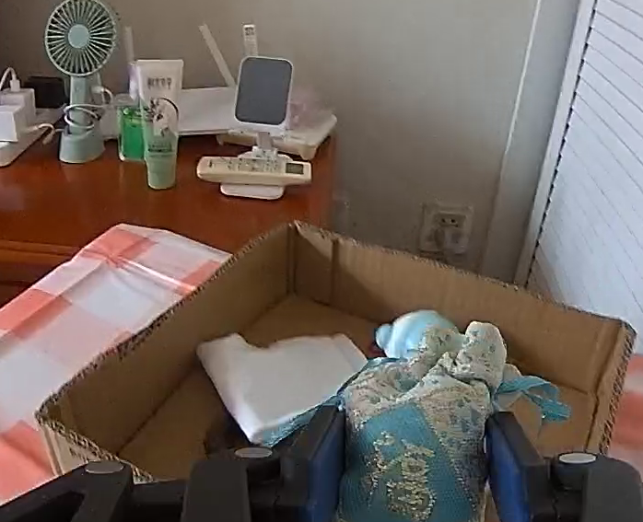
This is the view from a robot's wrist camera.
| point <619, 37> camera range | 74.9 cm |
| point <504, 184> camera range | 104.8 cm |
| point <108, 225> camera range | 71.6 cm |
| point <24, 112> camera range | 82.0 cm |
